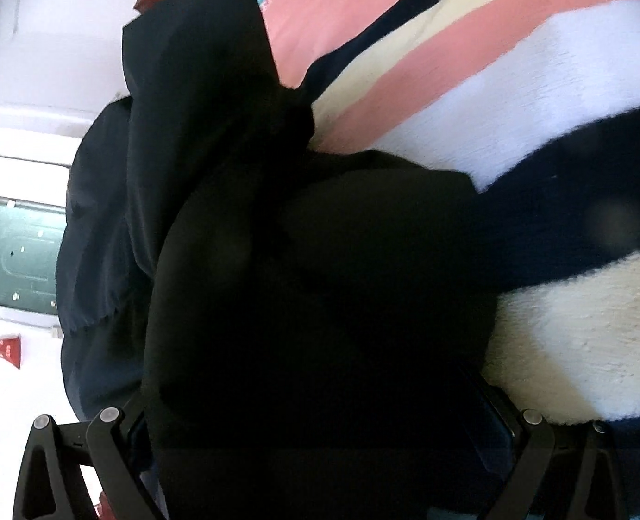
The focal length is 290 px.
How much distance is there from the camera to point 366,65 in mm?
137

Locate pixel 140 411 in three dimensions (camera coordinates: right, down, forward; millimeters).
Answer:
(-55, 46, 65)

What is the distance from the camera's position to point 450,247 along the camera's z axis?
83 millimetres

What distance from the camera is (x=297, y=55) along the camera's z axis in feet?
0.722

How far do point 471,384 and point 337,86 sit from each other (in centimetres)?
17.5

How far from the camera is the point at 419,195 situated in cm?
8.9

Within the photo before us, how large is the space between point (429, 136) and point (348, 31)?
142 millimetres

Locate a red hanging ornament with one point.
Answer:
[7, 349]

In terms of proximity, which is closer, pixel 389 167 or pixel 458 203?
pixel 458 203

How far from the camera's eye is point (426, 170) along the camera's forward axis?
9.2cm

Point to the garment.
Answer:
(97, 243)

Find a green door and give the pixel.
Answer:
[14,257]

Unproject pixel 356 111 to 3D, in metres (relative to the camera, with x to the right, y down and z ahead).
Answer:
(0.019, -0.080, 0.137)

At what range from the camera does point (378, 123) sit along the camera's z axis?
12.2 centimetres

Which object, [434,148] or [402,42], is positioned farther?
[402,42]

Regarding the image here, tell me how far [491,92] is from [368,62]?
0.301 feet

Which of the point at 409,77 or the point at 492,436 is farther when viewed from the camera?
the point at 409,77

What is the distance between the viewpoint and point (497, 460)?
0.053 meters

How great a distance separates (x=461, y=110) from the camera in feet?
0.270

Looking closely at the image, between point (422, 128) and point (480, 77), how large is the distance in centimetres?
3.3
